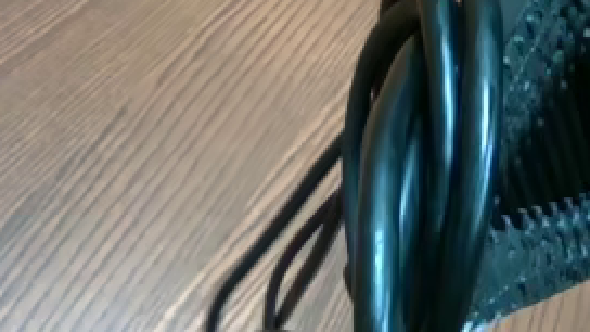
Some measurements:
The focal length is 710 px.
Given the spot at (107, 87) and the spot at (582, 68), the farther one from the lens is the spot at (107, 87).
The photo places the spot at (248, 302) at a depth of 0.462 m.
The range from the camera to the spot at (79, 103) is 0.540 m.
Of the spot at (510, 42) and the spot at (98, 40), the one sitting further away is the spot at (98, 40).
